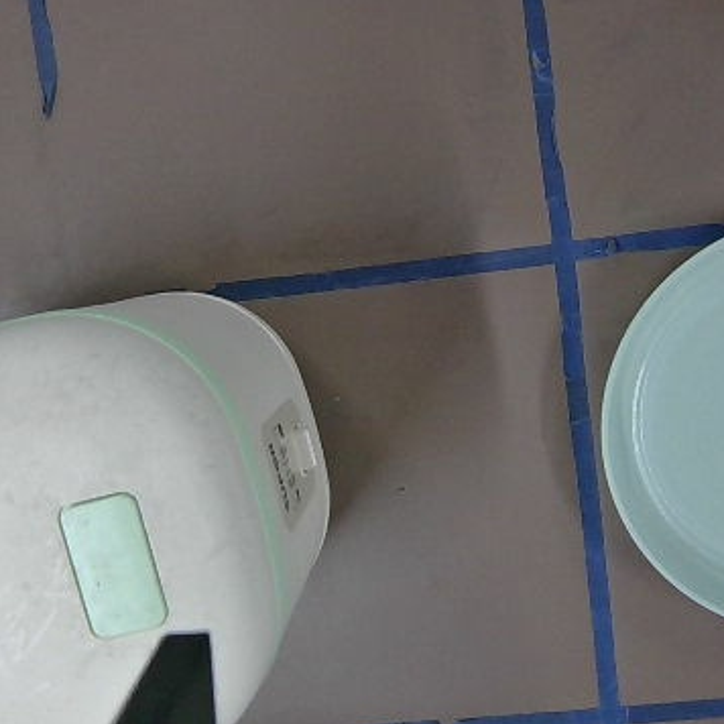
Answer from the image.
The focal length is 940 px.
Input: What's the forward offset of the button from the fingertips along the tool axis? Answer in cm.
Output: 13.8 centimeters
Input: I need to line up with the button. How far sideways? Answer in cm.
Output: 11.2 centimeters to the left
